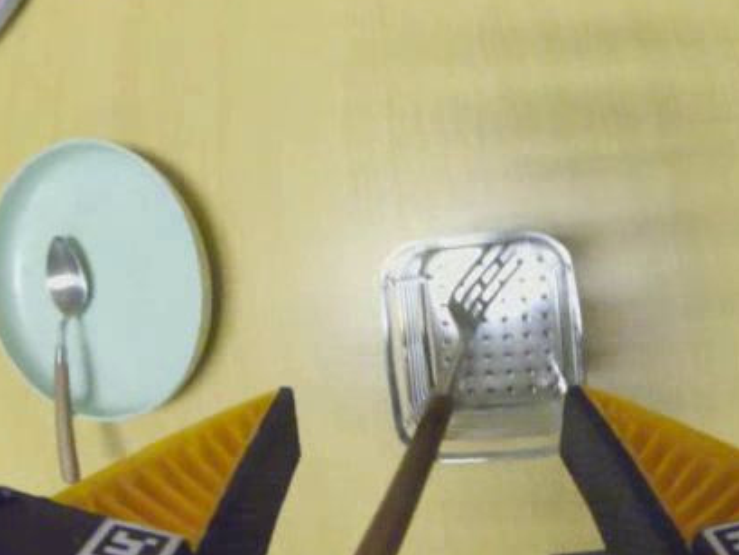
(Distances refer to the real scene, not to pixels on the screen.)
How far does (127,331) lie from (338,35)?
0.861ft

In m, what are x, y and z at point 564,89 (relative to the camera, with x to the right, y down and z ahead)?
(0.111, -0.120, 0.302)

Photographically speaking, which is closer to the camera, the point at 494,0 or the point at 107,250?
the point at 494,0

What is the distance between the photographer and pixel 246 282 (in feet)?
1.146

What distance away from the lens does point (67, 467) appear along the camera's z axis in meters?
0.337

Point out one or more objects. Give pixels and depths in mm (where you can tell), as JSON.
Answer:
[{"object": "fork", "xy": [468, 313], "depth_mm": 302}, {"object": "wooden table", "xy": [687, 84], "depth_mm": 281}, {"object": "pale green plate", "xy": [147, 257], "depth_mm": 359}, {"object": "spoon", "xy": [65, 302], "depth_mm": 371}, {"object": "wire cutlery holder", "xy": [402, 338]}]

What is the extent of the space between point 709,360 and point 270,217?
10.66 inches

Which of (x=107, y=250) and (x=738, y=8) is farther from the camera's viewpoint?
(x=107, y=250)

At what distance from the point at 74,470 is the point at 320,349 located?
0.676 feet

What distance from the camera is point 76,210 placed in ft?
1.227

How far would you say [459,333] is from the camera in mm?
300

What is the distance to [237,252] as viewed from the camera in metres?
0.351

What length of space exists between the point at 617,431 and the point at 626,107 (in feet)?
0.796

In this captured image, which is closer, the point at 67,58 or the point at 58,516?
the point at 58,516

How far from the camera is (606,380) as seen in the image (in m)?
0.296

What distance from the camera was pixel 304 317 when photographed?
34.1cm

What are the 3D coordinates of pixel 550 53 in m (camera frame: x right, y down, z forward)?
(0.105, -0.147, 0.304)

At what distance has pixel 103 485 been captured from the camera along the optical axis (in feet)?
0.334
